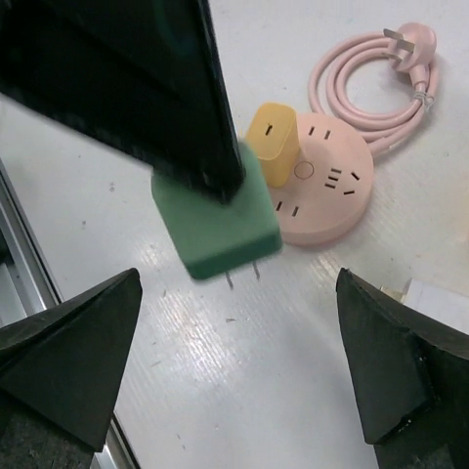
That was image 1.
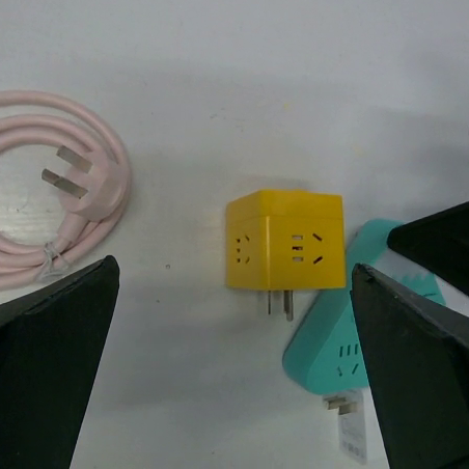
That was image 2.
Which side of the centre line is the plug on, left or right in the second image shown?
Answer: left
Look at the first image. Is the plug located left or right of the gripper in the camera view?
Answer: right
